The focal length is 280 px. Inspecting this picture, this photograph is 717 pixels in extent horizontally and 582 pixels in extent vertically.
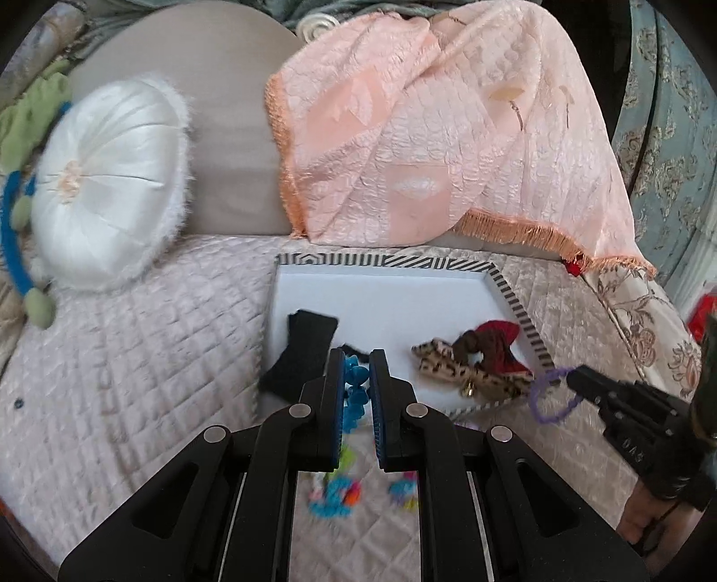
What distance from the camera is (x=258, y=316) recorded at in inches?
12.72

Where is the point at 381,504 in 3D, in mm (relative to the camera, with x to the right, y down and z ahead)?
(22, 176, 181)

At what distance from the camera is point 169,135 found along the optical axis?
0.946 ft

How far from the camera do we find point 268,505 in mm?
45

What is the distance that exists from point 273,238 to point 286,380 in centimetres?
30.6

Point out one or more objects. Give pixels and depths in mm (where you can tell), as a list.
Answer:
- peach fringed blanket (448, 134): 371 mm
- black bow (309, 354): 252 mm
- round white cushion (108, 188)
- leopard bow (453, 372): 268 mm
- blue bead bracelet (355, 386)
- striped-rim tray (516, 300): 343 mm

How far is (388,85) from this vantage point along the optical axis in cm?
33.7

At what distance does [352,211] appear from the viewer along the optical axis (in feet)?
1.453

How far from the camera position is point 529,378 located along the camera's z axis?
9.47 inches

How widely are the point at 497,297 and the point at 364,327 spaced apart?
0.214 meters

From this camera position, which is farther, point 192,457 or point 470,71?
point 470,71

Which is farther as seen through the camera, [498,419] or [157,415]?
[498,419]

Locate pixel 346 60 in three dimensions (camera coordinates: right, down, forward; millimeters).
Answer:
(-14, -368, 321)

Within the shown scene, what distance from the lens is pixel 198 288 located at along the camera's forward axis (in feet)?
1.136

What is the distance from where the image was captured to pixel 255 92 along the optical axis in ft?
1.116

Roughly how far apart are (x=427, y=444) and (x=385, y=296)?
0.993 feet

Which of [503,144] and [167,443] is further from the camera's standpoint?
[503,144]

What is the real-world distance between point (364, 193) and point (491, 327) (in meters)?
0.279
